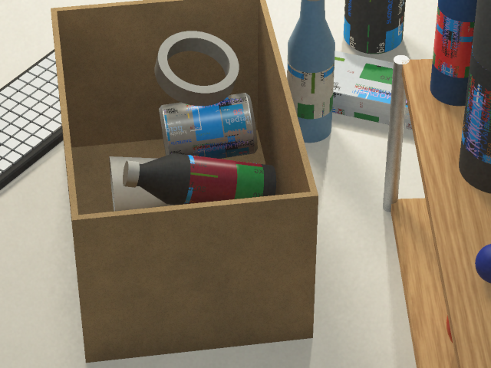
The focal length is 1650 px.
Camera distance of the can seen at 210,128 in metres? Digits only.
Answer: 1.94
Please estimate how far the bottle seen at 200,179 lies from the can seen at 210,128. (in metres) Digits only.
Answer: 0.08
Guess how far the bottle seen at 200,179 is from the lens. (in metres) Digits only.
Answer: 1.89
please estimate depth for the surface at 151,191
(in metres) Digits only.
Answer: 1.89
In three-dimensional space, how far apart are the surface at 446,267 and the surface at 151,191 in metres? Digits only.
Answer: 0.41
Report the depth value at the surface at 308,245. (in metres) Digits only.
Answer: 1.78
Checking: how far is the surface at 196,133 from my camera right now in metres? Digits only.
Answer: 1.94
Where along the depth axis is the surface at 387,160, counting from the camera in metres? Digits only.
Answer: 1.99
